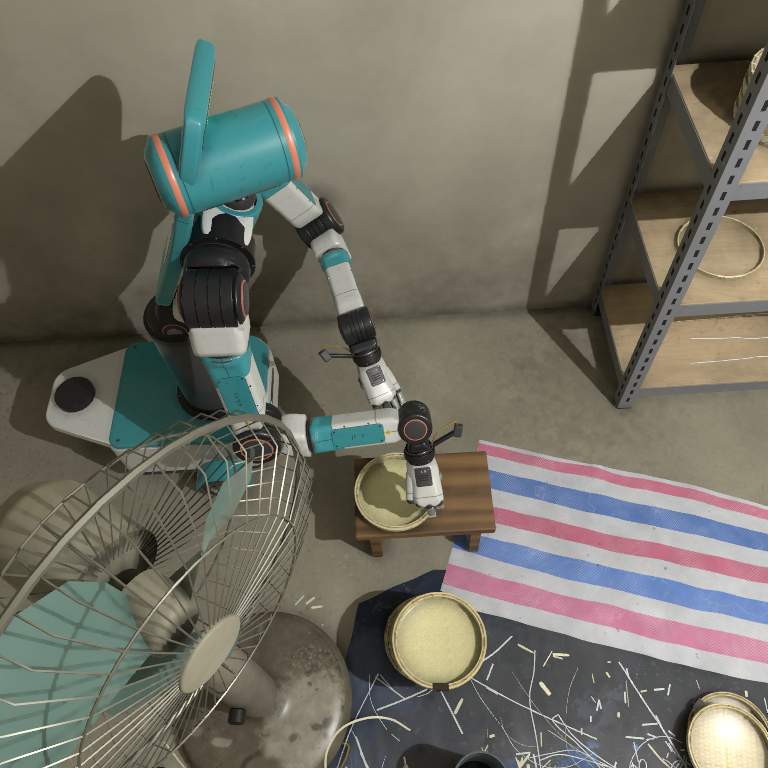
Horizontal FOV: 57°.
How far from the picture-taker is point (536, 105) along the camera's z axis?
1.531 m

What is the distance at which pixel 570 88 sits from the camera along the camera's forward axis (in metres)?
1.499

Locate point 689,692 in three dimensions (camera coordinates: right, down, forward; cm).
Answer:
(67.1, 67.8, 155.6)

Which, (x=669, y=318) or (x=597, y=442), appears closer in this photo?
(x=669, y=318)

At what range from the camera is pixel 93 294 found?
78.85 inches

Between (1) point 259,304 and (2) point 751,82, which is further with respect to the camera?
(1) point 259,304

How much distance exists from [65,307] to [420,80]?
1.222m

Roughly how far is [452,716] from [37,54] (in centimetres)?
161.6

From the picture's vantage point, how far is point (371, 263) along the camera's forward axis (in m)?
1.938

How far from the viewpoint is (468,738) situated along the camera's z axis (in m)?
1.529

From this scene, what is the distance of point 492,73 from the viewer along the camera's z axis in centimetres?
146.2

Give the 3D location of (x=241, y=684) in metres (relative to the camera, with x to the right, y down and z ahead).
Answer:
(-0.253, 0.533, 1.256)

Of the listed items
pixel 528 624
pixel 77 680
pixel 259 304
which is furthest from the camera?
pixel 259 304

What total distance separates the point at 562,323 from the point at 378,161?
787 mm

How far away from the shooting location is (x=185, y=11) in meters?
1.328

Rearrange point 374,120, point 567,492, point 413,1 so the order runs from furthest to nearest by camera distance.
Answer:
1. point 567,492
2. point 374,120
3. point 413,1

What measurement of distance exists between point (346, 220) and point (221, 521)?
120.9 centimetres

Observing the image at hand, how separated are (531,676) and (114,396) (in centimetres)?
120.7

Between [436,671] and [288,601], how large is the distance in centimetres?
44.0

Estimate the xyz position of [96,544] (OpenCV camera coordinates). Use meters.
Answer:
(-0.269, 0.150, 0.663)

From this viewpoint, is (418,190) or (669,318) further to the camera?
(418,190)

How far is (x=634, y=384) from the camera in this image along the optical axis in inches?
72.11

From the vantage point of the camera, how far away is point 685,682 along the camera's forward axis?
1567mm
